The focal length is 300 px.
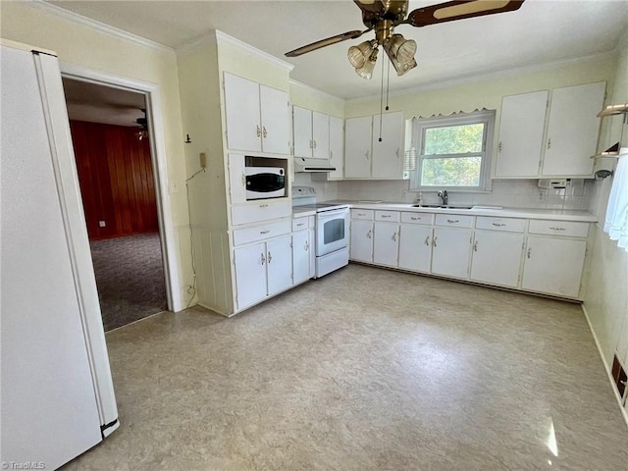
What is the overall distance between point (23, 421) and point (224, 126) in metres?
2.23

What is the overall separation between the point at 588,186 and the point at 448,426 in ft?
10.8

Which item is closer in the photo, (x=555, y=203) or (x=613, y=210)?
(x=613, y=210)

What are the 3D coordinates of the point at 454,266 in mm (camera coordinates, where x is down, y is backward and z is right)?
(388, -3711, 1765)

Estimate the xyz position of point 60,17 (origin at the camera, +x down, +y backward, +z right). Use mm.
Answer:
(-1537, -2084, -1786)

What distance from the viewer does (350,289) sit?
141 inches

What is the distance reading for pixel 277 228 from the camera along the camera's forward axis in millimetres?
3217

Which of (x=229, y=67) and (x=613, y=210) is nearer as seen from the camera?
(x=613, y=210)

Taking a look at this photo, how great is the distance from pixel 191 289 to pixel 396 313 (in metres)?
2.15

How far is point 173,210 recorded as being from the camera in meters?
2.91

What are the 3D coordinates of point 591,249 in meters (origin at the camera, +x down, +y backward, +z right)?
(0.14, -2.90, 2.71)

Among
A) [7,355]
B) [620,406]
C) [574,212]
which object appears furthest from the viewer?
[574,212]

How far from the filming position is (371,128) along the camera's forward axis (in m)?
4.45

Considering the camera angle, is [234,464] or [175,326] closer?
[234,464]

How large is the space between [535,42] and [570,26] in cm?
31

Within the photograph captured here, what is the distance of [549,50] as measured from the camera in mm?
2836

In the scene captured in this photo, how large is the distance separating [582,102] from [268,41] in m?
3.21

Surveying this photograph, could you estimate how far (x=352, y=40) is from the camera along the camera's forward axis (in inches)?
104

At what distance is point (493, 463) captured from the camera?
141 cm

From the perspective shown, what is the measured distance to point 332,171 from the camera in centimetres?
446

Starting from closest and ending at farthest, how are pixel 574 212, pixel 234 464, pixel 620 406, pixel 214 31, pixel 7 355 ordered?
1. pixel 7 355
2. pixel 234 464
3. pixel 620 406
4. pixel 214 31
5. pixel 574 212

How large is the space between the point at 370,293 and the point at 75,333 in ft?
9.02

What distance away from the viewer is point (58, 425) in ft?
4.47
